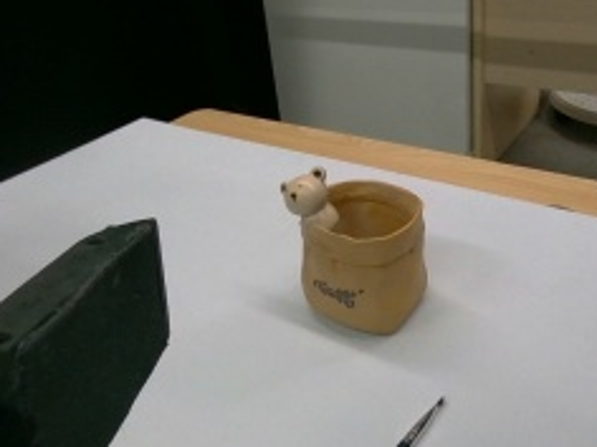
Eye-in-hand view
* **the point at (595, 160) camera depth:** 1689 mm
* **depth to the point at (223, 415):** 323 mm
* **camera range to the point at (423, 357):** 333 mm
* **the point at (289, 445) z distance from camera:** 299 mm
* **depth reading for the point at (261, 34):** 1769 mm
